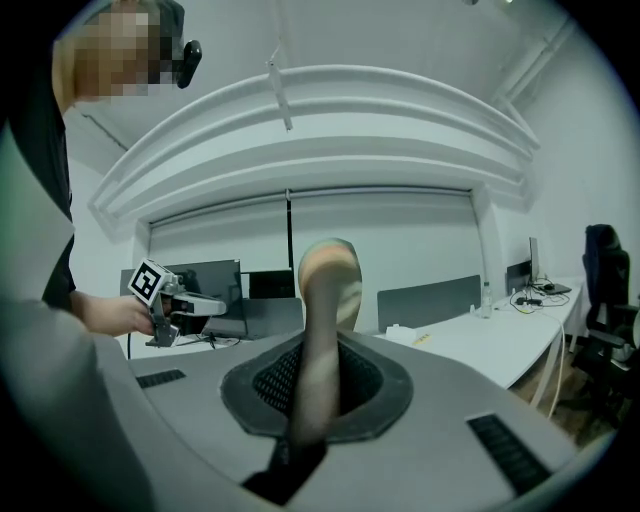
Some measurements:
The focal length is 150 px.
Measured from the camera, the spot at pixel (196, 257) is 1.15 metres away.
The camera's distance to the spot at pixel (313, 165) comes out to 0.96 metres.
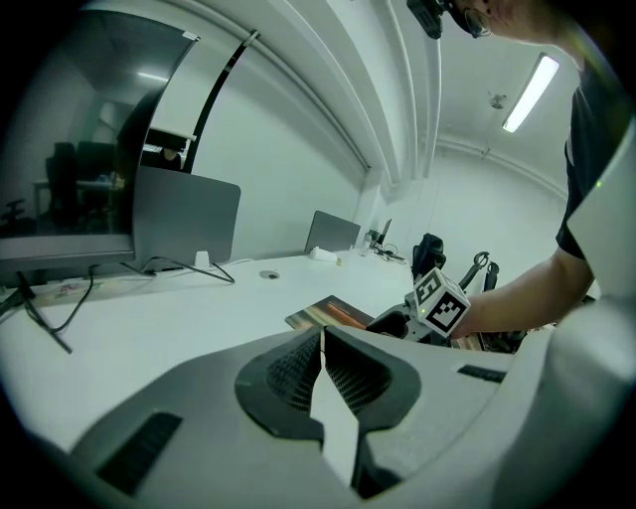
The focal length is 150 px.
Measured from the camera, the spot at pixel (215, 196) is 0.34 metres away.
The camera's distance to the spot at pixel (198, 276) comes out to 0.34 metres.
